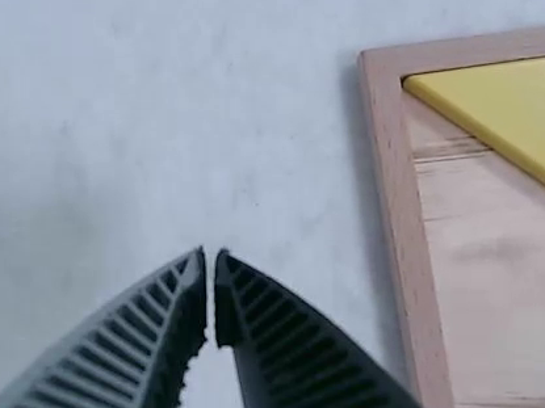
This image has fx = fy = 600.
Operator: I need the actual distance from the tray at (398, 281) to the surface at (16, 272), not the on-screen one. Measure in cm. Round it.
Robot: 11cm.
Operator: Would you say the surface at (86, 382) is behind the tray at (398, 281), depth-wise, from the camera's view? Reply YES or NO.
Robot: NO.
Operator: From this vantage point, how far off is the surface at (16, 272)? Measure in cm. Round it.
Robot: 17cm.
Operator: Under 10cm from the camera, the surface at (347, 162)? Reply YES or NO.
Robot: NO.
